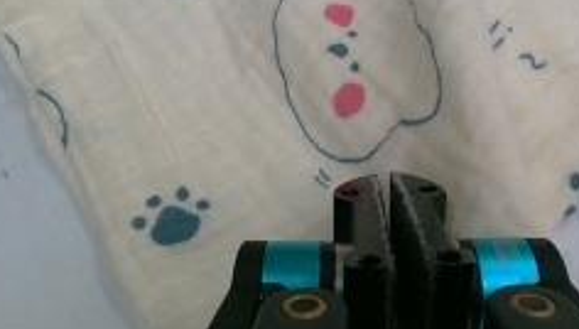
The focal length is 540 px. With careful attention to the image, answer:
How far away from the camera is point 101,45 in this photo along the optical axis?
0.510 feet

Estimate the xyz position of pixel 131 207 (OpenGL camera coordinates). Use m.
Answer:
(-0.037, -0.010, -0.129)

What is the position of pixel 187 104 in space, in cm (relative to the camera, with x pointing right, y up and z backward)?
(-2.6, 1.5, -14.0)

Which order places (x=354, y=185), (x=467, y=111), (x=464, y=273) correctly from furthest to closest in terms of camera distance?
1. (x=467, y=111)
2. (x=354, y=185)
3. (x=464, y=273)

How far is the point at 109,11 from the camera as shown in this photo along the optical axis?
0.16 meters

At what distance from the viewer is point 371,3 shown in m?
0.14

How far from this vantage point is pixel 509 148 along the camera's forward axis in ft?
0.38

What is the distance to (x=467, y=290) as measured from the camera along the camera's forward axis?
0.07 meters

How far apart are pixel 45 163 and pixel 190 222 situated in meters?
0.04

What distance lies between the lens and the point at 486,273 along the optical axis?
0.07 m

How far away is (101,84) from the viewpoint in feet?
0.49

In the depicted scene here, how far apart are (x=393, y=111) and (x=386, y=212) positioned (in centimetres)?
3.7

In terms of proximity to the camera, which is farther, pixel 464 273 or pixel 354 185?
pixel 354 185

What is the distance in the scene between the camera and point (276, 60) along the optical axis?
14.1 centimetres

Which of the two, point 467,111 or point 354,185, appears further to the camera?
point 467,111

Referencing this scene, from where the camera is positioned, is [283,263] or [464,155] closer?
[283,263]

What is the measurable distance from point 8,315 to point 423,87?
0.11 metres

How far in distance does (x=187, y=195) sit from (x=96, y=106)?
0.128ft

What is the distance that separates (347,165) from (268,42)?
0.04 meters

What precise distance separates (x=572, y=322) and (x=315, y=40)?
100mm

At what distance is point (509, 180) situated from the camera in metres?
0.10

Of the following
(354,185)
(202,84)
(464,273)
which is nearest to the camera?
(464,273)

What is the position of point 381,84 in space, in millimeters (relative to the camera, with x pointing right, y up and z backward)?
(23, 19, -132)
